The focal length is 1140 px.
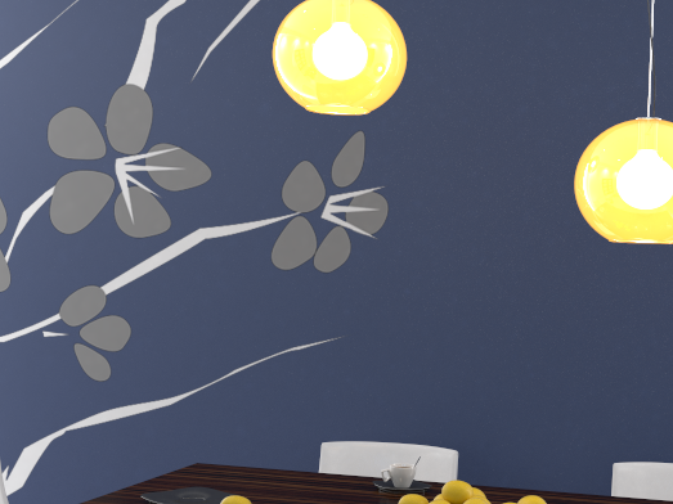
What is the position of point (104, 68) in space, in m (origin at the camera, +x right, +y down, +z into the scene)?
(-0.99, -0.78, 5.00)

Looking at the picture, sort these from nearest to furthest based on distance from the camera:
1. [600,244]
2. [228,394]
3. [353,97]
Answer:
[353,97] < [600,244] < [228,394]

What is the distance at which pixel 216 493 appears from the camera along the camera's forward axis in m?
3.19

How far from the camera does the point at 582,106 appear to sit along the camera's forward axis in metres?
4.38

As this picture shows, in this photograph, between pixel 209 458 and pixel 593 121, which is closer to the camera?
pixel 593 121

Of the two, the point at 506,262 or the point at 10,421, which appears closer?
the point at 506,262

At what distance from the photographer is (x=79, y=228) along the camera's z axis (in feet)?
16.5

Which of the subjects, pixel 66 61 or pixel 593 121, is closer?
pixel 593 121

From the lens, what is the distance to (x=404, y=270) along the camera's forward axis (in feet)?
15.0

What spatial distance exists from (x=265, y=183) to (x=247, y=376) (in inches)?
31.6

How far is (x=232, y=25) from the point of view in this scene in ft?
15.9

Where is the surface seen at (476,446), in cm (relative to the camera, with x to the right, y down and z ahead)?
(55, 77, 446)

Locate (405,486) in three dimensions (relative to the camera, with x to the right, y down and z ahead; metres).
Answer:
(0.21, 0.70, 3.36)

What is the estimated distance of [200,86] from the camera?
16.0 ft

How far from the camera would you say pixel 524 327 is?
14.5 feet

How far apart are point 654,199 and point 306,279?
223cm

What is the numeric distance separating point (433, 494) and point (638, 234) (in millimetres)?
1061

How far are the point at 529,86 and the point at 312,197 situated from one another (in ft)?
3.24

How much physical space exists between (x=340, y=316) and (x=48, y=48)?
176 centimetres

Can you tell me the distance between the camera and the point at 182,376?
15.9ft

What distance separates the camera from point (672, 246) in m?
4.25

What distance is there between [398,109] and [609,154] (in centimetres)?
196

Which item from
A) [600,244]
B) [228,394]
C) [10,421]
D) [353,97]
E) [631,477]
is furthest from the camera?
[10,421]
